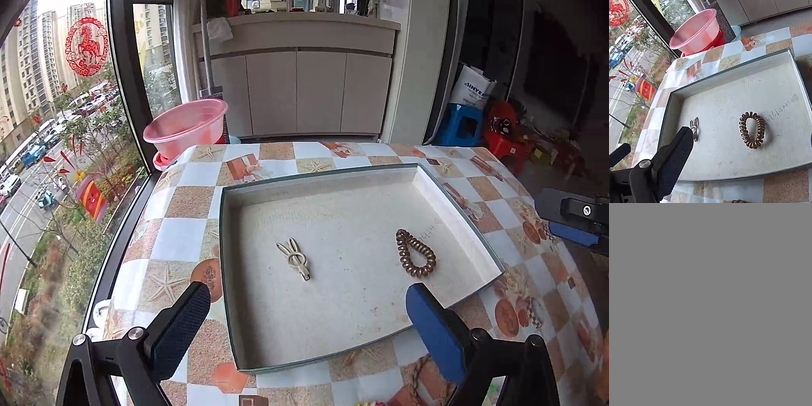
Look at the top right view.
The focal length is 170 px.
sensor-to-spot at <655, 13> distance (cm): 106.1
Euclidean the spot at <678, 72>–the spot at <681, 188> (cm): 33.9
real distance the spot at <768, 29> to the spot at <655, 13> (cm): 94.8
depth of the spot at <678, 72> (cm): 51.4
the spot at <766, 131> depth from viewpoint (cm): 24.9
